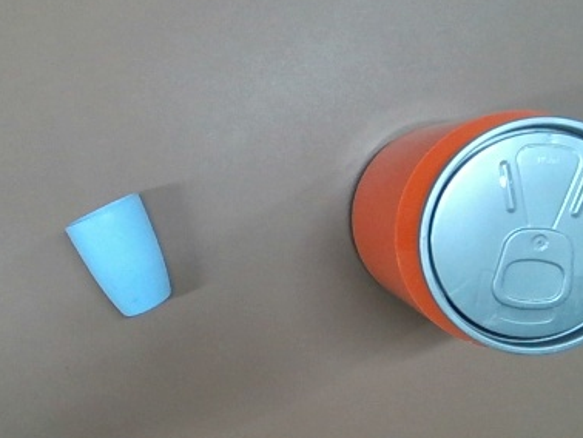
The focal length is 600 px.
Between the spot at (457, 193) and the spot at (246, 313), the one more in the foreground is the spot at (457, 193).
Looking through the camera, the spot at (60, 142) is about 0.594 metres away.
Of the spot at (512, 131) and the spot at (114, 105), nearest the camera position is the spot at (512, 131).
